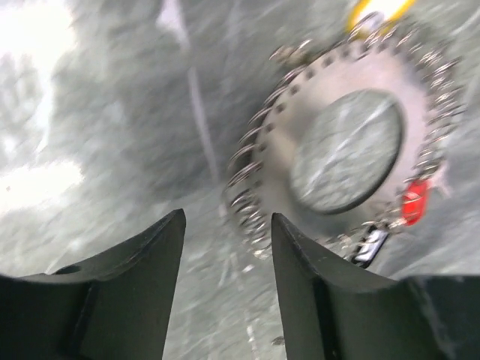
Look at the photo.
Someone ordered these by distance from the lens, farthest first: the yellow-tagged key at pixel (388, 10), then the red tag at pixel (415, 196). Is that wrong or correct?
=> Wrong.
Where would the red tag at pixel (415, 196) land, bottom or top, once the image is given a quarter-turn counterclockwise?
=> Top.
